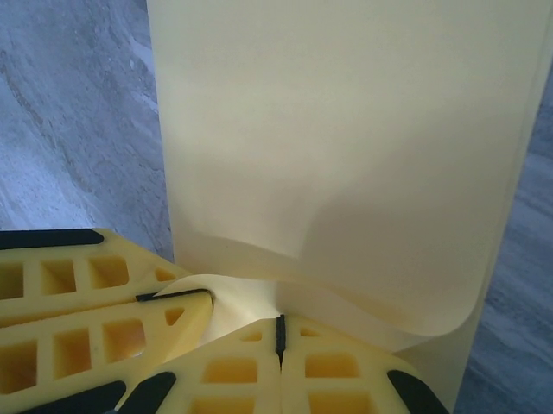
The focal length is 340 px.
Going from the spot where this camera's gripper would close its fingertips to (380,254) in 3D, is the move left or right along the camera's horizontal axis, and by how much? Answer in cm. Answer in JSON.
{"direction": "right", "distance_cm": 2.1}

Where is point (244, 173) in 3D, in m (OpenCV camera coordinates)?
(-0.009, -0.009, 0.092)

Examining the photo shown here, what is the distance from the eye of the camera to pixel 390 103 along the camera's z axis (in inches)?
2.47

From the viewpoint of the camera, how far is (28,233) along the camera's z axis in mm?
94

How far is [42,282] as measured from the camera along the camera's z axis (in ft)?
0.290

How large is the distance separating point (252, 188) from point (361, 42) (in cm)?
4.4

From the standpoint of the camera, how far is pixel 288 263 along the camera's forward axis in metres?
0.090

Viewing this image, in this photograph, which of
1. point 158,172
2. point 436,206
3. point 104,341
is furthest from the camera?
point 158,172

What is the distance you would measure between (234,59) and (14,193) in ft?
0.826

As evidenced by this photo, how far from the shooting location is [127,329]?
9.2 cm

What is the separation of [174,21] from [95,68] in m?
0.053

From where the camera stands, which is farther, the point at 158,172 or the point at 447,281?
the point at 158,172

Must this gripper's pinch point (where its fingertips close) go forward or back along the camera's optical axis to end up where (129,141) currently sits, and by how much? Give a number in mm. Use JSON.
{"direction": "forward", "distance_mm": 33}

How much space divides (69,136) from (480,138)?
0.558 feet

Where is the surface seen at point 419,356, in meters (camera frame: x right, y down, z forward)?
(0.030, 0.032, 0.072)

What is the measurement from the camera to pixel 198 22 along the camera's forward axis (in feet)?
0.290

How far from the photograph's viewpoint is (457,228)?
0.061m

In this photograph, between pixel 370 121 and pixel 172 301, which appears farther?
pixel 172 301

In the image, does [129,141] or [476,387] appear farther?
[129,141]

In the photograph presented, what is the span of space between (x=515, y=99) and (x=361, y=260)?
4.1 centimetres

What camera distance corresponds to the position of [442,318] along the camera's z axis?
0.067 m

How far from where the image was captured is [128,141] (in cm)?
12.6

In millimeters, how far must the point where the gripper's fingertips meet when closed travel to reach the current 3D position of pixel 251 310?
13

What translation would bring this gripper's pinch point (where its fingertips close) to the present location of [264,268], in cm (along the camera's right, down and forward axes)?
(-0.5, -1.8, 0.2)

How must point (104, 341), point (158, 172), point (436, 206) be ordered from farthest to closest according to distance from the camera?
point (158, 172) > point (104, 341) > point (436, 206)

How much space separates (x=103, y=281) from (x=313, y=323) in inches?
2.56

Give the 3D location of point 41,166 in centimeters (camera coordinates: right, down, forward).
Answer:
(-13.8, -2.4, 19.6)
